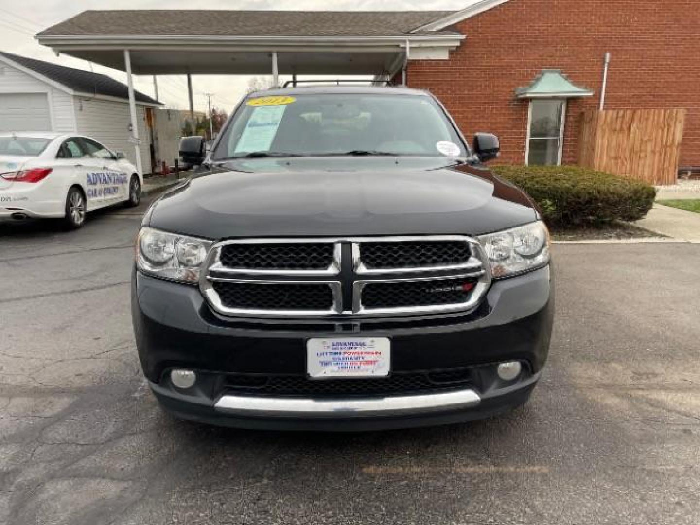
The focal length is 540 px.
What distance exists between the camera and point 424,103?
398cm

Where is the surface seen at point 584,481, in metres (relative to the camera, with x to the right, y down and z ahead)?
(1.01, 0.95, 2.36)

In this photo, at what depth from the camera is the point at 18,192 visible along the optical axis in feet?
25.0

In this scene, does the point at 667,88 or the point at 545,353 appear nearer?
the point at 545,353

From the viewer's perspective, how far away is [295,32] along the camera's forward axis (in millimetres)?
12750

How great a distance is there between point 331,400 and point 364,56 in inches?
552

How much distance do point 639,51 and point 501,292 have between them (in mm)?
13870

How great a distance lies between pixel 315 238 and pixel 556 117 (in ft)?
43.9

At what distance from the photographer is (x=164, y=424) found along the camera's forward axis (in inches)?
111

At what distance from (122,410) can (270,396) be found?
1255mm

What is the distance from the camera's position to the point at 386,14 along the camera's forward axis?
1619cm

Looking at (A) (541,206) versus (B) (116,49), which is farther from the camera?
(B) (116,49)

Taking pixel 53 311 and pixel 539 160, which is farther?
pixel 539 160

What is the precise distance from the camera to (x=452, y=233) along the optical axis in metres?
2.17

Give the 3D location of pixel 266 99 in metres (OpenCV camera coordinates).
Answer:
(-0.61, -1.19, 3.98)

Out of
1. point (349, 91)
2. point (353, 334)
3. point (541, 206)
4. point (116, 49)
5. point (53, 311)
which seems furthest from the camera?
point (116, 49)

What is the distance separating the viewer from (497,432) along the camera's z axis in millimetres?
2732

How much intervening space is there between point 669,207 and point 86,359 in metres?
10.1

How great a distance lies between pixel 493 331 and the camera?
216 centimetres

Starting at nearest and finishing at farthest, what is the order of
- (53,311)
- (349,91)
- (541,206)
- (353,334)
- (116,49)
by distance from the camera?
(353,334) < (349,91) < (53,311) < (541,206) < (116,49)

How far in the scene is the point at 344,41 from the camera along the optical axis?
12.4 meters

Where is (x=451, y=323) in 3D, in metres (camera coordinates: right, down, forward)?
(0.40, 0.24, 2.14)

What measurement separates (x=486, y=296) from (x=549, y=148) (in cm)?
1308
